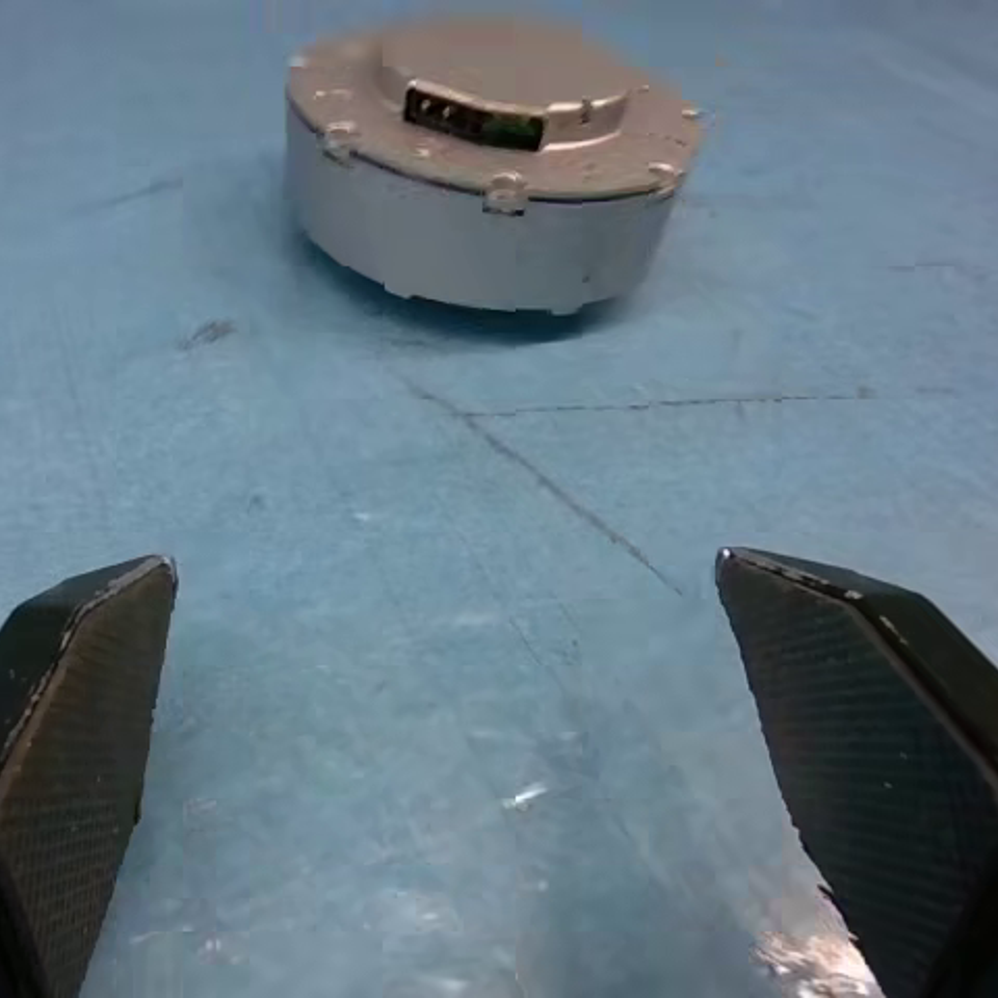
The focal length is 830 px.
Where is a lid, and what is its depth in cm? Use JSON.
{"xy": [502, 80], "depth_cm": 16.2}
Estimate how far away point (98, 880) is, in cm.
8.1
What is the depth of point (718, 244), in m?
0.212
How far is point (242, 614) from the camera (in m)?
0.124
